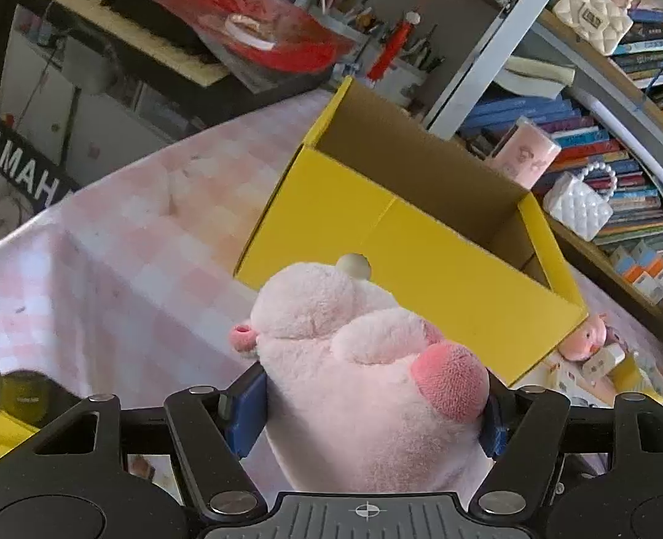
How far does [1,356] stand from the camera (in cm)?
35.7

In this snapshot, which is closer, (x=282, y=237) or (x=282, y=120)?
(x=282, y=237)

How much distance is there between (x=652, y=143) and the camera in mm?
755

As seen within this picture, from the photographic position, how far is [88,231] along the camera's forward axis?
0.288 metres

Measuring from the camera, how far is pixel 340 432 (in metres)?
0.113

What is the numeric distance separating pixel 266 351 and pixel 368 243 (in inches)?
7.40

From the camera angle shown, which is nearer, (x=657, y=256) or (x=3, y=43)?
(x=657, y=256)

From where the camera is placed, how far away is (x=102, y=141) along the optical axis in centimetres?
105.9

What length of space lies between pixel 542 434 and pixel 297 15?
0.817m

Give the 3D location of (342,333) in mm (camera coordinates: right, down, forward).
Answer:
(3, 18, 126)

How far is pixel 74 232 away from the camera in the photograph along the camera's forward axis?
0.281 m

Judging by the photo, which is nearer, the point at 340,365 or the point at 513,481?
the point at 513,481

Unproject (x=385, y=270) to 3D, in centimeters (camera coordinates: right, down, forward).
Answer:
(3.8, 0.1, 31.8)

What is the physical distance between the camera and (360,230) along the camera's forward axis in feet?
1.001

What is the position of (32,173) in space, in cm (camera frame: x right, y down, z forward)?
(-64.6, -19.7, 81.7)

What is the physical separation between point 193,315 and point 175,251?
2.24 inches

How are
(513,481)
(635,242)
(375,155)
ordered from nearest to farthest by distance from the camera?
(513,481) → (375,155) → (635,242)

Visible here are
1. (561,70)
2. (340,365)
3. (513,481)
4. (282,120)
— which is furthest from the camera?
(561,70)

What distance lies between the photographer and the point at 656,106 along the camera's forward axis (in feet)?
1.997

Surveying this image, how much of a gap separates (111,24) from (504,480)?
2.226ft

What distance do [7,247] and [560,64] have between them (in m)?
0.847

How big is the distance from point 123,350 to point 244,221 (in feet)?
0.483

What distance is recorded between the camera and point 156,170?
1.224 feet
